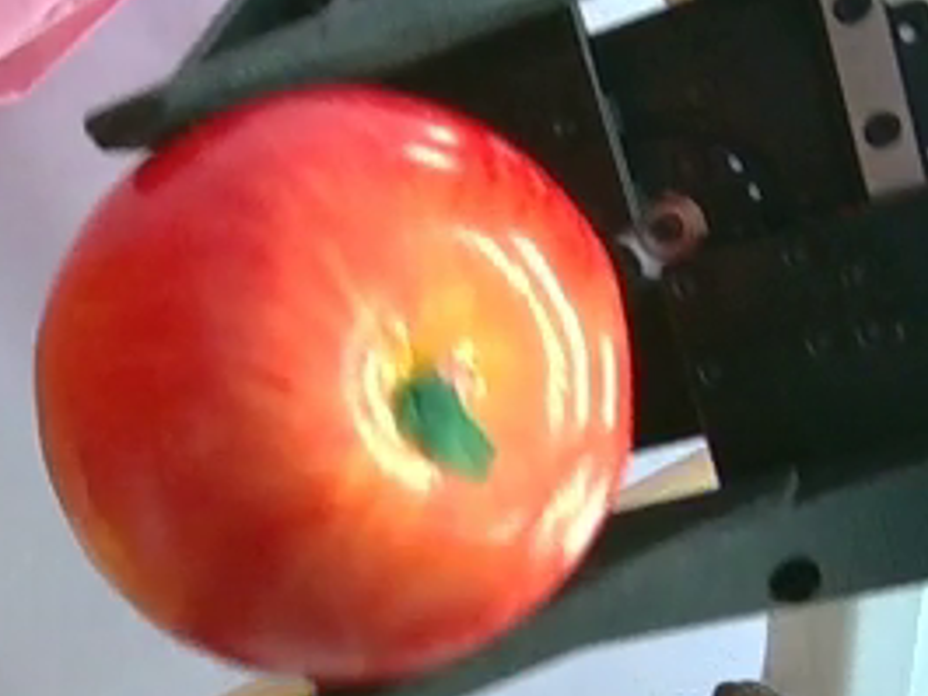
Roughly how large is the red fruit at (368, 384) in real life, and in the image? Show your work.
Actual size ≈ 7.1 cm
Endpoints: (36, 384), (628, 384)
Size in pixels = 628 − 36 = 592 px
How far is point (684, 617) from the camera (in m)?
0.205
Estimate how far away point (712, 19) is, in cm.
22.4
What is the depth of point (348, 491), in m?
0.148
